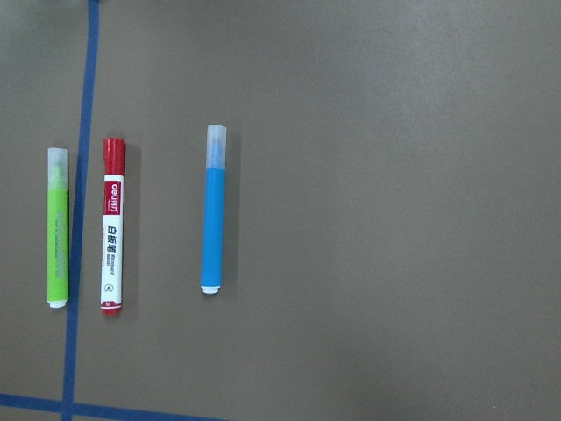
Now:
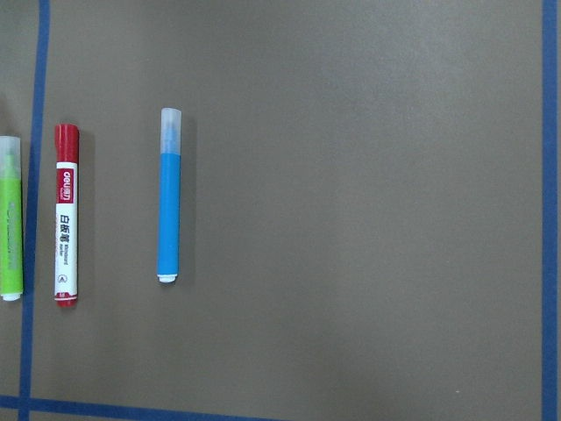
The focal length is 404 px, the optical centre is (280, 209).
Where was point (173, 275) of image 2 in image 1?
[217, 287]
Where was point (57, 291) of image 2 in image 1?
[103, 300]
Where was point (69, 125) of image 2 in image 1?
[117, 139]
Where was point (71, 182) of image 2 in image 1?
[118, 194]
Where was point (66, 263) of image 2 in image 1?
[112, 273]
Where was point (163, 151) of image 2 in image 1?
[209, 166]
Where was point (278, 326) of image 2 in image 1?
[318, 339]
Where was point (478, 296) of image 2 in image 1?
[516, 314]
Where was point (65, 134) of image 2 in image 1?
[113, 148]
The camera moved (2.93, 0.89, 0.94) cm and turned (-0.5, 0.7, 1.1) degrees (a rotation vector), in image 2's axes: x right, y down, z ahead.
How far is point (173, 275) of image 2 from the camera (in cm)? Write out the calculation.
Same point in image 1: (217, 287)
Lens distortion: small
Without the rotation = (217, 287) rotated by (0.5, -0.7, -1.1) degrees = (214, 285)
Disparity in x = 214 - 173 = 41 px
Pixels from centre = 214 - 280 = -66 px
Depth = (focal length * move right - pixels from centre * move ahead) / disparity = (404 * 2.93 - (-66) * 0.94) / 41 = (1183.72 - (-62.04)) / 41 = 1245.76 / 41 = 30.4 cm
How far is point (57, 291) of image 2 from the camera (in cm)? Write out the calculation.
Same point in image 1: (103, 300)
Lens distortion: small
Without the rotation = (103, 300) rotated by (0.5, -0.7, -1.1) degrees = (99, 300)
Disparity in x = 99 - 57 = 42 px
Pixels from centre = 99 - 280 = -181 px
Depth = (focal length * move right - pixels from centre * move ahead) / disparity = (404 * 2.93 - (-181) * 0.94) / 42 = (1183.72 - (-170.14)) / 42 = 1353.86 / 42 = 32.2 cm
